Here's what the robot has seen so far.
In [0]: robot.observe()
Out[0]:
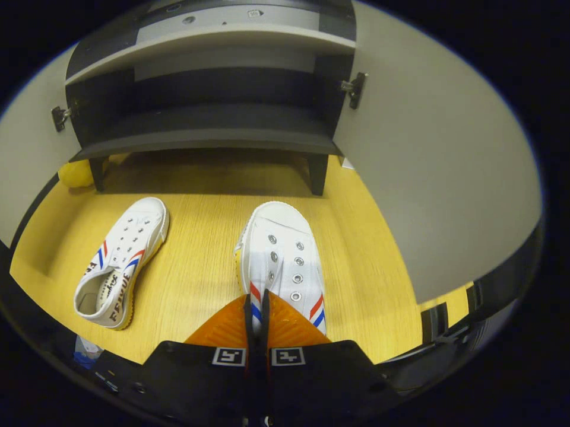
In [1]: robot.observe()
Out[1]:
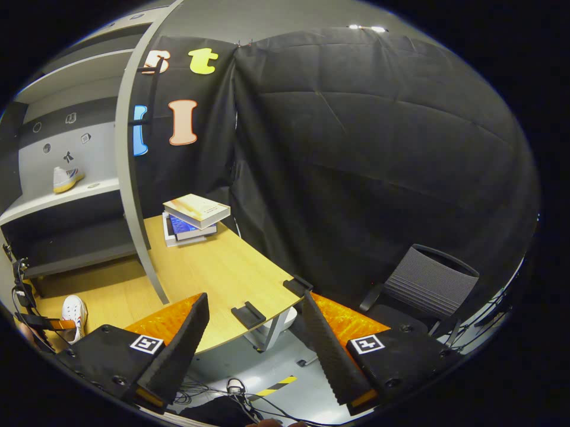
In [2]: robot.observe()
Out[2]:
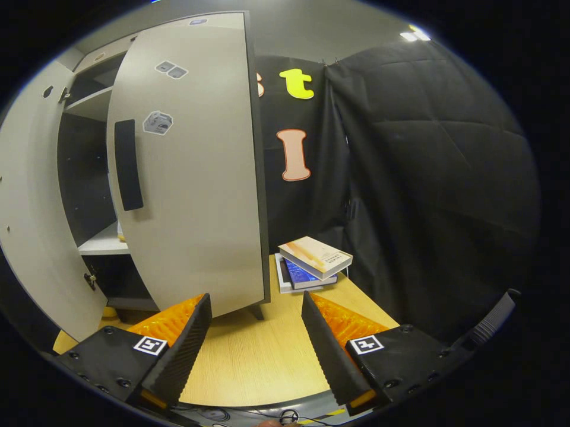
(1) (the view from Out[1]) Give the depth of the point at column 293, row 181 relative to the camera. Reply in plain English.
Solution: About 85.4 cm from the camera.
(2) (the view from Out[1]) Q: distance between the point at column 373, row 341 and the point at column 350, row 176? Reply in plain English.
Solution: 68.9 cm
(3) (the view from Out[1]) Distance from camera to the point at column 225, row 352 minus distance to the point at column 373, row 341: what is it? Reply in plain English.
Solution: The point at column 225, row 352 is 84.8 cm farther back.
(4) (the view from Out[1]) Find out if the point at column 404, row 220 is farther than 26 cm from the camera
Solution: yes
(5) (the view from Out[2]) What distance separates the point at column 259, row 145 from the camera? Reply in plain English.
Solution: 32.4 cm or so.
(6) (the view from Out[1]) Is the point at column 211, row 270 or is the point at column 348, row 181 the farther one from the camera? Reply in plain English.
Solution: The point at column 348, row 181 is further.
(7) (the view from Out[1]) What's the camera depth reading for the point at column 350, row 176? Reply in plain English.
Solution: Maybe 68.0 cm.
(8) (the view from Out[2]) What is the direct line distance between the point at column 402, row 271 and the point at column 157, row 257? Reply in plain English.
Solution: Around 95.2 cm.
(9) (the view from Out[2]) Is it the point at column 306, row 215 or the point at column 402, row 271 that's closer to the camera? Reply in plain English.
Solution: It's the point at column 402, row 271.
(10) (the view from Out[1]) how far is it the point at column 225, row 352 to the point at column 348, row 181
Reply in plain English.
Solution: About 138.4 cm.
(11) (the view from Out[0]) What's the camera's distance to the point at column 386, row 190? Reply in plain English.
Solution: It's 16.3 cm away.
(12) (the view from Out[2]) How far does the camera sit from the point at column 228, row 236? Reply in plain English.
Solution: Roughly 34.2 cm from the viewpoint.
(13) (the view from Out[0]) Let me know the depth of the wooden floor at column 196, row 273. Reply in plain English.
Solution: 21.1 cm from the camera.
